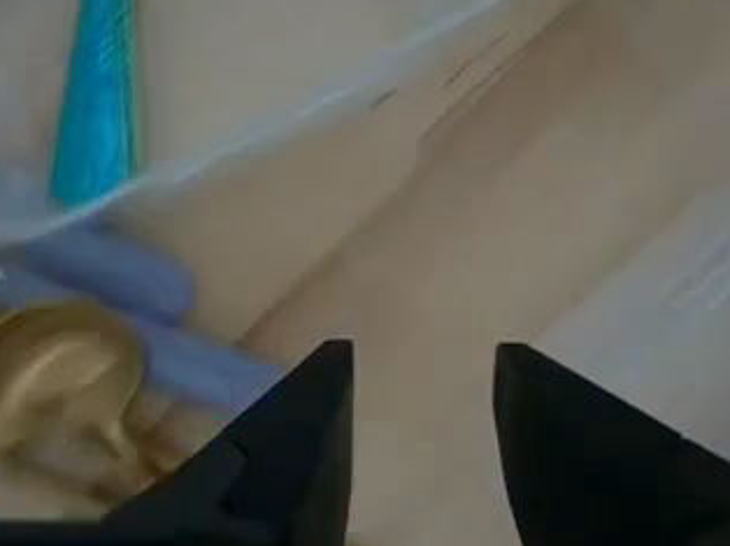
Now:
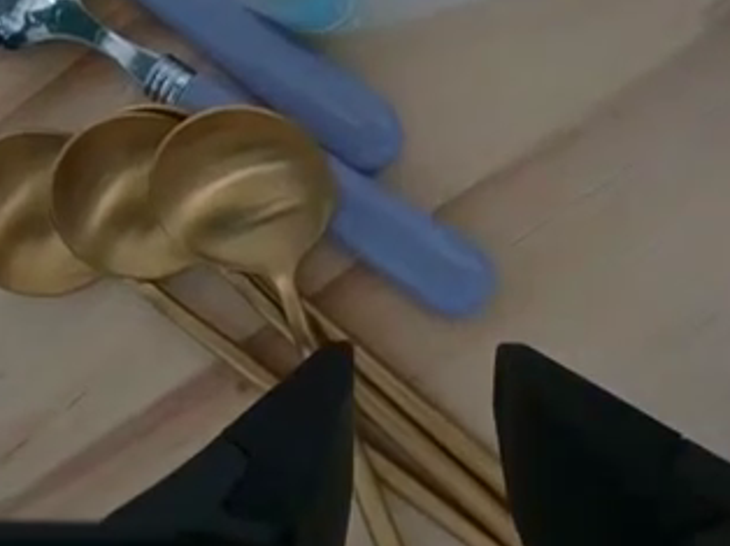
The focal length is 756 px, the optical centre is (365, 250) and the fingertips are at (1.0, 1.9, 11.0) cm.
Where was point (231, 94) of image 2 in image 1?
[37, 278]
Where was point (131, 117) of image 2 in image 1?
out of view
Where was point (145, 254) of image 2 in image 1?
out of view
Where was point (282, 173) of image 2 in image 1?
[94, 342]
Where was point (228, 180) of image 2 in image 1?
[48, 357]
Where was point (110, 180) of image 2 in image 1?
out of view
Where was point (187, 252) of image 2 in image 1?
[23, 423]
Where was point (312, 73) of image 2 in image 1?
[108, 252]
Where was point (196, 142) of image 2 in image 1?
[13, 333]
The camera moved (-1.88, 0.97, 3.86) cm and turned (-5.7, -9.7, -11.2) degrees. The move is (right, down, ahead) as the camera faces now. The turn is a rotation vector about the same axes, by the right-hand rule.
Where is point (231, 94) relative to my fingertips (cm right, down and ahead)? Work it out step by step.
In image 1: (37, 278)
Lens distortion: small
Corrected for the turn = (37, 278) rotated by (5.7, 9.7, 11.2) degrees = (186, 155)
Parallax in y = 155 - 94 = 61 px
Pixels from centre = 155 - 250 = -95 px
Depth = (focal length × move down - pixels from centre × move ahead) / parallax = (756 × 0.97 - (-95) × 3.86) / 61 = (733.32 - (-366.7)) / 61 = 1100.02 / 61 = 18.0 cm
Right of the camera = (x - centre x) × depth / focal length = (231 - 365) × 18.0 / 756 = -3.2 cm
Down from the camera = (y - centre y) × depth / focal length = (94 - 250) × 18.0 / 756 = -3.7 cm
Offset = (right, down, depth) - fingertips = (-3.2, -3.7, 18.0) - (1.0, 1.9, 11.0) = (-4.2, -5.6, 7.0) cm
Between the fingers? no
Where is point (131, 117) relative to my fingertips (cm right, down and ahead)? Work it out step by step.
In image 1: out of view, so can't triangulate
Depth by eye ≈ 16.0 cm
Right of the camera = (x - centre x) × depth / focal length = (131 - 365) × 16.0 / 756 = -5.0 cm
Down from the camera = (y - centre y) × depth / focal length = (117 - 250) × 16.0 / 756 = -2.8 cm
Offset = (right, down, depth) - fingertips = (-5.0, -2.8, 16.0) - (1.0, 1.9, 11.0) = (-6.0, -4.7, 5.0) cm
Between the fingers? no
